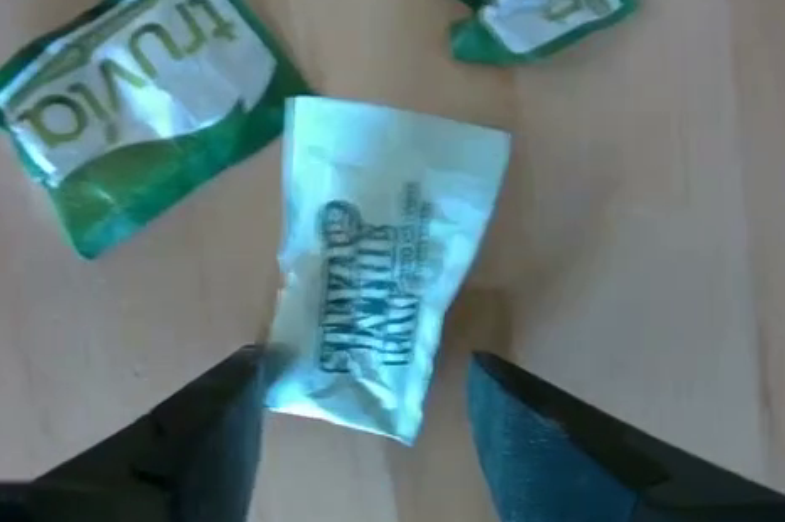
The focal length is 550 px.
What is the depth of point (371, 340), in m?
0.11
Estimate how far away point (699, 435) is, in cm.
11.7
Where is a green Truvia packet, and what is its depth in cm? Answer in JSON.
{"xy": [127, 113], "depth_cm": 9.6}
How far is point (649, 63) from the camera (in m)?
0.10
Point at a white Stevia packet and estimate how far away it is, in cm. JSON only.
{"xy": [383, 271], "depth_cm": 10.5}
